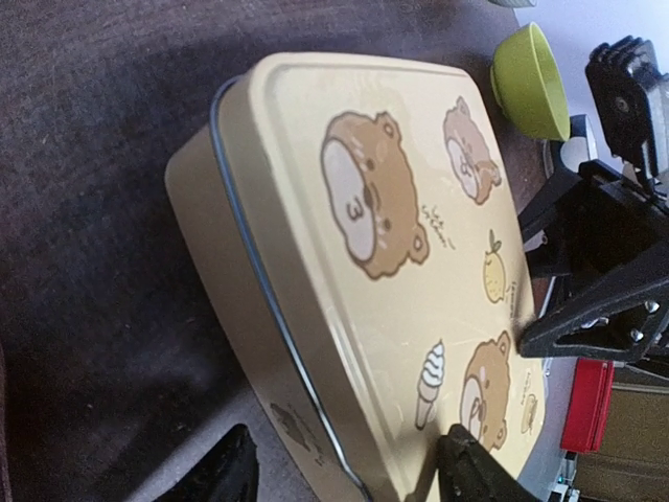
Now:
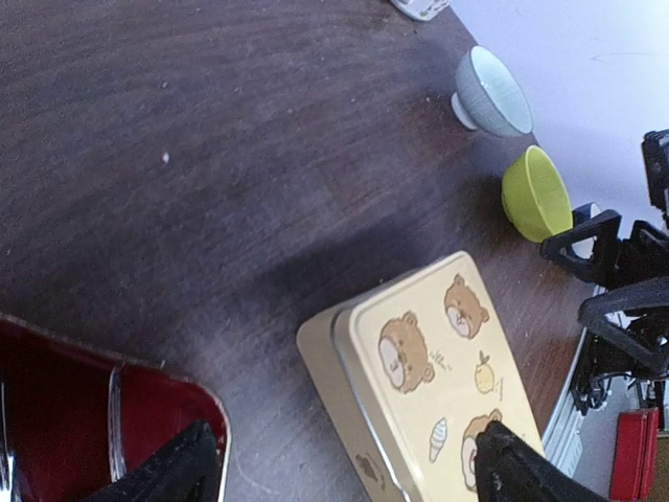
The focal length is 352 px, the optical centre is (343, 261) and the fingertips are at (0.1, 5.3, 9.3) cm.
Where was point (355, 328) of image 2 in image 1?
[267, 94]
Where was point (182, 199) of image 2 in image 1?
out of view
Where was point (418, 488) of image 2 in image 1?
[394, 485]
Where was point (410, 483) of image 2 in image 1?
[377, 476]
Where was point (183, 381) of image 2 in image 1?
out of view
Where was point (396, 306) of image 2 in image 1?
[362, 92]
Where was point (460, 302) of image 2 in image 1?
[464, 140]
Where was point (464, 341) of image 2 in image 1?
[471, 205]
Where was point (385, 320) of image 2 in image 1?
[337, 107]
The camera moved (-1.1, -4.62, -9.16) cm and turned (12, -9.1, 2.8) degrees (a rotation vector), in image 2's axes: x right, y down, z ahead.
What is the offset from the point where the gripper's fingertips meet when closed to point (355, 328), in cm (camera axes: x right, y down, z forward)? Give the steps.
Match in image 1: (267, 94)
Lens distortion: large, but it mostly cancels out here
Corrected for the turn = (267, 94) rotated by (-12, 9.1, -2.8) degrees = (322, 182)
Disparity in y = 182 - 328 = -146 px
Pixels from centre = 182 - 261 = -79 px
Depth = (focal length · move down - pixels from centre · move ahead) / disparity = (352 · (-4.62) - (-79) · (-9.16)) / (-146) = (-1626.24 - 723.64) / (-146) = -2349.88 / (-146) = 16.1 cm
Right of the camera = (x - centre x) · depth / focal length = (355 - 343) · 16.1 / 352 = 0.5 cm
Down from the camera = (y - centre y) · depth / focal length = (328 - 261) · 16.1 / 352 = 3.1 cm
From the fingertips = (right, down, depth) - fingertips = (0.5, 3.1, 16.1) - (0.1, 5.3, 9.3) = (0.4, -2.2, 6.8) cm
Would the fingertips close on that exact spot? no
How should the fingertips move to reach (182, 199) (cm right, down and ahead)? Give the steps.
Match in image 1: out of view, so can't triangulate
Estimated depth ≈ 17.9 cm
Right of the camera ≈ -8.9 cm
Down from the camera ≈ -3.4 cm
From the fingertips = (right, down, depth) - fingertips = (-8.9, -3.4, 17.9) - (0.1, 5.3, 9.3) = (-9.0, -8.7, 8.6) cm
Would the fingertips close on that exact spot? no
